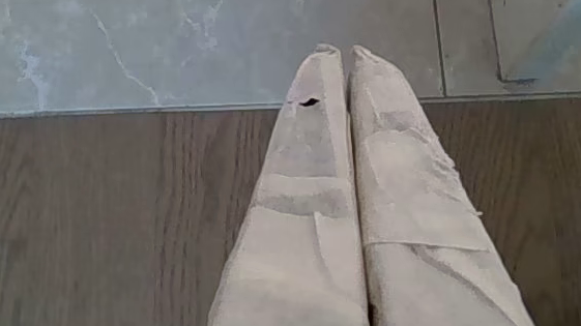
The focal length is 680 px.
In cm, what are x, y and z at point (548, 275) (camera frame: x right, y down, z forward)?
(25.3, 11.0, 67.7)

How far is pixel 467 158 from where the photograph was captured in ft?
2.297

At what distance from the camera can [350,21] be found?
0.738m

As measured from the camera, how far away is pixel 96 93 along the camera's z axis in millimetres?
717

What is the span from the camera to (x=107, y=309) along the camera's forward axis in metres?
0.666

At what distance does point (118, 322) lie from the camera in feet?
2.175

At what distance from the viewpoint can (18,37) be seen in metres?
0.732

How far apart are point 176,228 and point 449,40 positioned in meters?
0.355

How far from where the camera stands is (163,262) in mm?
678

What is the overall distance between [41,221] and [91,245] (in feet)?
0.190

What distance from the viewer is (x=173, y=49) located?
28.74 inches

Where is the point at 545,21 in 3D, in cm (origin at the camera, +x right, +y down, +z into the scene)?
(22.3, -12.5, 58.5)

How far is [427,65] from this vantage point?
72.5 cm

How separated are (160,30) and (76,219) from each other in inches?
8.75

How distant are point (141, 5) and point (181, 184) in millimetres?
212

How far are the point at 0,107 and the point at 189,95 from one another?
20.2 centimetres

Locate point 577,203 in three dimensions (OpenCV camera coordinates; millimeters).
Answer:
(290, 40, 692)

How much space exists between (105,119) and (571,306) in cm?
50.6
